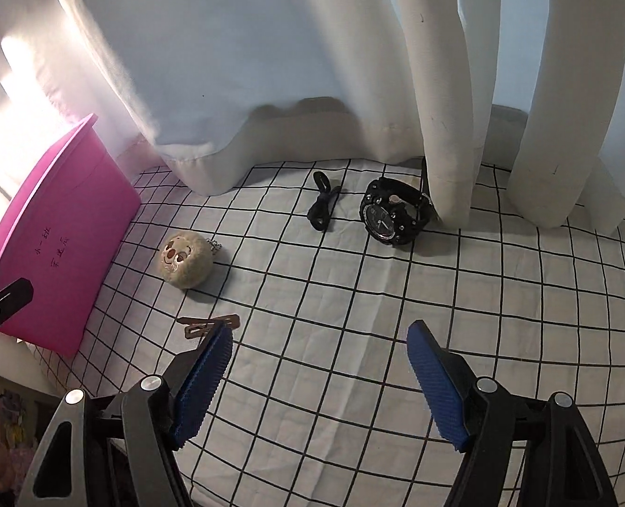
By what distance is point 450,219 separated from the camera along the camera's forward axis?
260 mm

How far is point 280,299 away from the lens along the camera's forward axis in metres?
0.28

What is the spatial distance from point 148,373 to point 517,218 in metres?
0.45

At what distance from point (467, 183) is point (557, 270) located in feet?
0.45

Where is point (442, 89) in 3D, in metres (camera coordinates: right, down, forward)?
(0.086, -0.111, 0.157)

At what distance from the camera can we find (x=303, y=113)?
1.068 ft

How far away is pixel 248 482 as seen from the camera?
0.19 meters

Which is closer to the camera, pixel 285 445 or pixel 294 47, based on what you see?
pixel 285 445

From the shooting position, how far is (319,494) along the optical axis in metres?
0.17

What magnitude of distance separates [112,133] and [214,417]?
0.51 metres

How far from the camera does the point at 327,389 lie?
0.728ft

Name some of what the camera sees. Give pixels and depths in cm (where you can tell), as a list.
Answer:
- brown hair clip (210, 325)
- black hair tie (324, 206)
- black wristwatch (390, 213): 24.4 cm

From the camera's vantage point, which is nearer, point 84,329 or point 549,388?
point 549,388

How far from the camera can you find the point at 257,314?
0.911 feet

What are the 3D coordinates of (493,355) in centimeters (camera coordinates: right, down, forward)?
(15.2, 8.6, 19.8)

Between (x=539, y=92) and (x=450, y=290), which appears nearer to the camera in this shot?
(x=539, y=92)

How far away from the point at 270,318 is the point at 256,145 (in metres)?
0.24

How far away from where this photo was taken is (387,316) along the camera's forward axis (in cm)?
24.2
